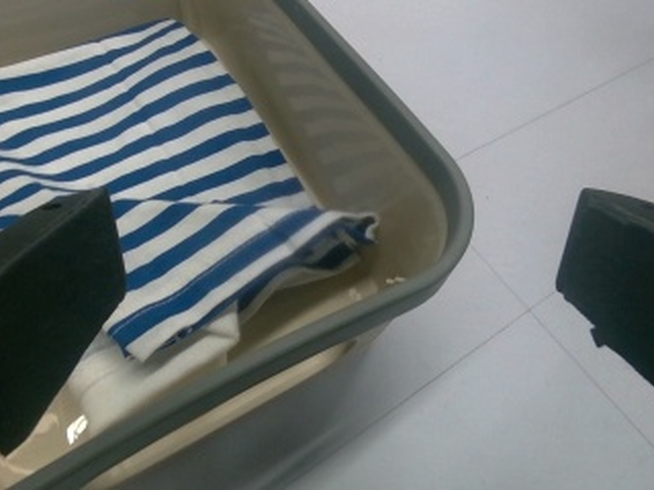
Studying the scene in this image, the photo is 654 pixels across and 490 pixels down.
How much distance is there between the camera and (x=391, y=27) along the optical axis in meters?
0.330

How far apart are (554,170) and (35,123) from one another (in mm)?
298

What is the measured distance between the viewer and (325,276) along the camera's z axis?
0.207m

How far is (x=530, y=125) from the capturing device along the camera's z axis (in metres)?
0.291

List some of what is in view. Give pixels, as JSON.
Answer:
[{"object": "folded blue-and-white striped cloth", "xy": [133, 192]}]

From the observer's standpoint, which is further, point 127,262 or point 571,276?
point 127,262

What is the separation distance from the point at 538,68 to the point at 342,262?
0.748ft

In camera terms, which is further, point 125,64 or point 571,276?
point 125,64

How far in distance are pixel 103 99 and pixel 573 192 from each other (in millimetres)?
275

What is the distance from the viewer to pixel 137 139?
0.740 feet

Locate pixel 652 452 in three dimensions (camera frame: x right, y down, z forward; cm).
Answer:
(14.0, 9.0, 19.5)

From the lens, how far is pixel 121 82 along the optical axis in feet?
0.803

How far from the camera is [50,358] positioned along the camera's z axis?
67 mm

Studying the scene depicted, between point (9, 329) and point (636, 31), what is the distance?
452 mm

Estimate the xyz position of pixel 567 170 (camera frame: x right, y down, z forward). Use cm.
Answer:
(14.6, -4.5, 27.4)

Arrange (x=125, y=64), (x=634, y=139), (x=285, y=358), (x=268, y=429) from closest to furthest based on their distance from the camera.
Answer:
1. (x=285, y=358)
2. (x=268, y=429)
3. (x=125, y=64)
4. (x=634, y=139)

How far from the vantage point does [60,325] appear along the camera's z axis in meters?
0.069

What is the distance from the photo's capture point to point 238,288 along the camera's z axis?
0.165 metres
